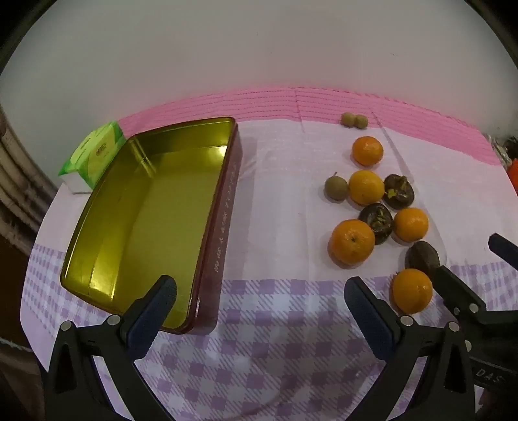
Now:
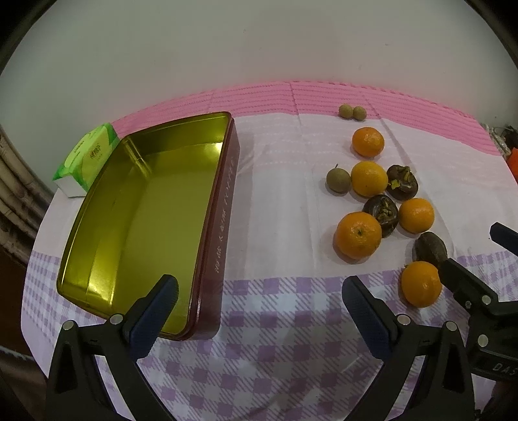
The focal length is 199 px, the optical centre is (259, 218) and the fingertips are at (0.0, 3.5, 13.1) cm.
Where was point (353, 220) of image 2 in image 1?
[347, 227]
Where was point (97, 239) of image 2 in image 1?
[101, 235]
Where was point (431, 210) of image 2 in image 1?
[426, 220]
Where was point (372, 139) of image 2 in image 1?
[371, 148]
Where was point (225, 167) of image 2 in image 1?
[228, 171]
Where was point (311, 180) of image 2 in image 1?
[310, 187]
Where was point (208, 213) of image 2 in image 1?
[211, 215]
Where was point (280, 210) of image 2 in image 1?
[278, 215]
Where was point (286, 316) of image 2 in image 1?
[280, 316]
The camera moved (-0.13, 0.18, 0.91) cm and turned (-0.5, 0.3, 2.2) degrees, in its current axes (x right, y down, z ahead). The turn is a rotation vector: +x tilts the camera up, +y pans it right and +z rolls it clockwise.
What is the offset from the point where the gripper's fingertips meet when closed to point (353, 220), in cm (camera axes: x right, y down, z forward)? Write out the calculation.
In image 1: (347, 227)
Lens distortion: small
With the camera's turn undone = (347, 227) rotated by (0.5, -0.3, -2.2) degrees = (346, 222)
Parallax in x = 346 - 353 = -7 px, too small to triangulate
Depth by eye ≈ 14.6 cm
Right of the camera ≈ 7.4 cm
Down from the camera ≈ 0.1 cm
Offset = (right, down, depth) - fingertips = (7.4, 0.1, 14.6) - (0.0, 3.5, 13.1) = (7.4, -3.4, 1.5) cm
Would the fingertips close on that exact spot? no
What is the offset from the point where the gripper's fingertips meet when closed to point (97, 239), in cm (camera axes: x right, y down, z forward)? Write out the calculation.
In image 1: (101, 235)
Lens distortion: too large to triangulate
Depth by eye ≈ 18.9 cm
Right of the camera ≈ -20.6 cm
Down from the camera ≈ 2.6 cm
Offset = (right, down, depth) - fingertips = (-20.6, 2.6, 18.9) - (0.0, 3.5, 13.1) = (-20.6, -0.9, 5.8) cm
Would the fingertips close on that exact spot? no
